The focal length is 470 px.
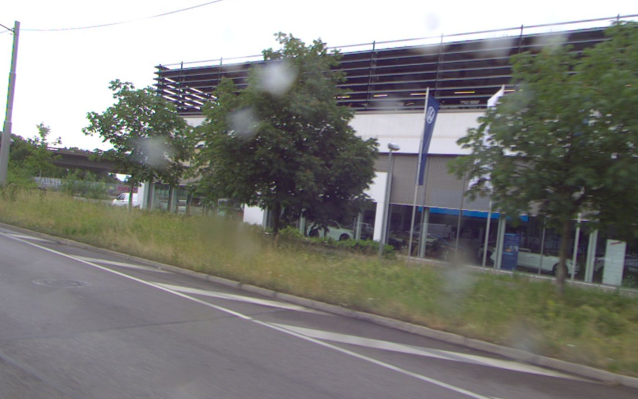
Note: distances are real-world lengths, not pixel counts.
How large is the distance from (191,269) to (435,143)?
19.2 m

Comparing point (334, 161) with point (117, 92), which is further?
point (117, 92)

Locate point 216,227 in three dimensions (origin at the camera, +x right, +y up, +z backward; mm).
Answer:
(-3529, -948, -16771)

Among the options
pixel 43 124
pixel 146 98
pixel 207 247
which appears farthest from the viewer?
pixel 43 124

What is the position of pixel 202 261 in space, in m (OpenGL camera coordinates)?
(-2.79, -1.47, -11.63)

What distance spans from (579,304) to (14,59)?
3677 centimetres

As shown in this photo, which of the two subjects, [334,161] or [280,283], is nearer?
[280,283]

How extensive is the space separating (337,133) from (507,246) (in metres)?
13.6

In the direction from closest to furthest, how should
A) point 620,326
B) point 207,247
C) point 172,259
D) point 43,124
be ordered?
point 620,326, point 172,259, point 207,247, point 43,124

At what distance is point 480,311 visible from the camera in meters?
7.80

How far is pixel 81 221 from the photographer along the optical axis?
16658mm

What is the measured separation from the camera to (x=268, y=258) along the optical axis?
428 inches

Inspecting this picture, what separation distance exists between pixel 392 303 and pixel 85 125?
65.8 ft

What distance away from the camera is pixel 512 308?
25.7 ft

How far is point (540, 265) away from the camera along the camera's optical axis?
81.0 feet

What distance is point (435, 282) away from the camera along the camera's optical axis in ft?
32.4

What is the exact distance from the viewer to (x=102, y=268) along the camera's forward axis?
1020 cm

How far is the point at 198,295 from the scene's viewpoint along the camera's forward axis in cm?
835

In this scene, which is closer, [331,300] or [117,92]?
[331,300]

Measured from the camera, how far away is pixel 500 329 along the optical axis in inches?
288

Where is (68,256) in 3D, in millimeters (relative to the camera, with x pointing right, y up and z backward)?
(-5751, -1285, -11467)

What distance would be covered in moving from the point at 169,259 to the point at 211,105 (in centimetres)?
772

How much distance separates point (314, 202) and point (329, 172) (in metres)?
1.24
